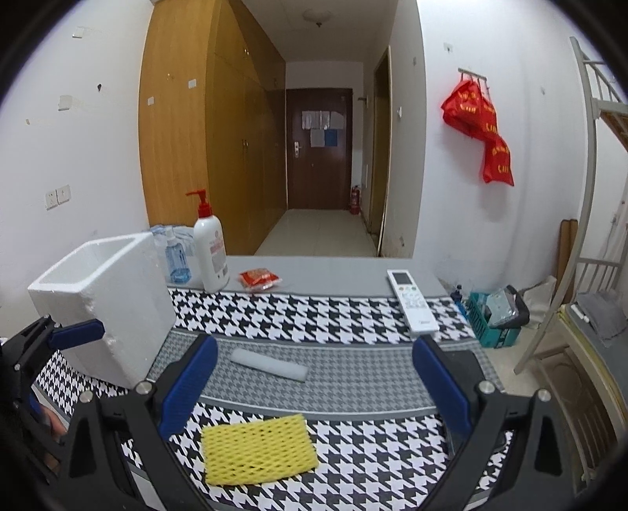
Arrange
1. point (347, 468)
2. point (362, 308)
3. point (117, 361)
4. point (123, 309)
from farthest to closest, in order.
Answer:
point (362, 308)
point (123, 309)
point (117, 361)
point (347, 468)

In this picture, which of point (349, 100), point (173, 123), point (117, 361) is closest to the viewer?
point (117, 361)

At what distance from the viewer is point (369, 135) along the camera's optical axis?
2673 millimetres

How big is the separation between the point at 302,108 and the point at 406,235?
2939 millimetres

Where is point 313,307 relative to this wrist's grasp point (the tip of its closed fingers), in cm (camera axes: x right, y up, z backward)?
(-0.3, -3.3, -28.2)

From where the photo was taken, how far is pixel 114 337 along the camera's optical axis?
0.20 meters

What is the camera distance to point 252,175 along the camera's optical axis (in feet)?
7.04

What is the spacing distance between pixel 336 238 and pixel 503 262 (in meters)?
1.84

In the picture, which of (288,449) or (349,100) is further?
(349,100)

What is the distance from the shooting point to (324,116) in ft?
10.50

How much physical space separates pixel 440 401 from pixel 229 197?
1853 mm

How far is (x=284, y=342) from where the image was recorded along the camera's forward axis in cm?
33.7

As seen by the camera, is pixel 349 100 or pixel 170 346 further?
pixel 349 100

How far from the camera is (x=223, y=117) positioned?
4.496 ft

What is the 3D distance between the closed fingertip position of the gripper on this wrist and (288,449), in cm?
15.1

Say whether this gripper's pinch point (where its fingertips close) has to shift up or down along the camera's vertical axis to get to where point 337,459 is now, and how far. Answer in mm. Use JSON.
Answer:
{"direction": "down", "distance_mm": 153}

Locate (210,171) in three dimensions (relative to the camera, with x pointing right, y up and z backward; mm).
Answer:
(-664, 615, -1350)

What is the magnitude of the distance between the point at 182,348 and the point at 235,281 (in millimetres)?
204

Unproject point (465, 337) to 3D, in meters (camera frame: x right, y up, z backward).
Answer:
(0.244, -0.113, -0.322)

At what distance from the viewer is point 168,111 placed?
1.11m

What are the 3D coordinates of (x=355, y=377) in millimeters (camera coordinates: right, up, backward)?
(52, -139, -279)

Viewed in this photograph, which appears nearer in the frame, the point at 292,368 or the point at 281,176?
the point at 292,368

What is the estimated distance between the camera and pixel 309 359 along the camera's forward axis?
1.014ft

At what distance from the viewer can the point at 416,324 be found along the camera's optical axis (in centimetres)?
33.8

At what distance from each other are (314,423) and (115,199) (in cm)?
166.0

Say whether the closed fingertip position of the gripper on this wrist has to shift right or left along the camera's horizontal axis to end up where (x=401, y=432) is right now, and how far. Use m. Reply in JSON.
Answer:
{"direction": "right", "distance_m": 0.093}

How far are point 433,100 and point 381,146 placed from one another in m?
1.52
